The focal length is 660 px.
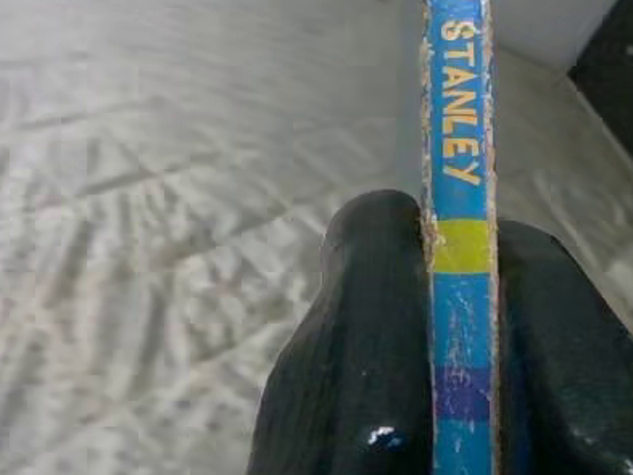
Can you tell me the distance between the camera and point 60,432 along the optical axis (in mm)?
451

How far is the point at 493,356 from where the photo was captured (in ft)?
0.216

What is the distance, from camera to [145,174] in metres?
0.659

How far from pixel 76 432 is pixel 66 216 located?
0.199m

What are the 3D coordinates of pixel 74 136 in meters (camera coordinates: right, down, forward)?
(-0.228, -0.098, 0.657)

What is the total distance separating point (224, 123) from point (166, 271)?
0.252 meters

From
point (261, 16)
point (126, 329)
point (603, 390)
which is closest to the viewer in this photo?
point (603, 390)

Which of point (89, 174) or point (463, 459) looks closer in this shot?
point (463, 459)

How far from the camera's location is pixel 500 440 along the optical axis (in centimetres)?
6.4

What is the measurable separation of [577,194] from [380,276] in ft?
3.505

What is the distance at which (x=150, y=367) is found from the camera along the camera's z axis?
20.05 inches

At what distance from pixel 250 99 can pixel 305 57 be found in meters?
0.187

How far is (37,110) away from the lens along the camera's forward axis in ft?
2.176

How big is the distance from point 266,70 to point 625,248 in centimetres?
60.8

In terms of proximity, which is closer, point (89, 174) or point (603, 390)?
point (603, 390)

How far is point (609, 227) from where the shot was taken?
1.005m

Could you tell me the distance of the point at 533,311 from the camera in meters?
0.066

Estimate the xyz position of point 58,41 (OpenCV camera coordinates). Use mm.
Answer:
(-285, -221, 763)

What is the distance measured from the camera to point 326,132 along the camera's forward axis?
0.852m

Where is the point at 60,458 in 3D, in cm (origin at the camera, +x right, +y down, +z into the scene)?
(-15.6, 13.5, 44.0)

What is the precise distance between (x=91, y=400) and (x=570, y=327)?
0.457 metres

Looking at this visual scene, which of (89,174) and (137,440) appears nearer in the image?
(137,440)

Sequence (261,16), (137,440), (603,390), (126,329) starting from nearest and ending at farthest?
(603,390) < (137,440) < (126,329) < (261,16)
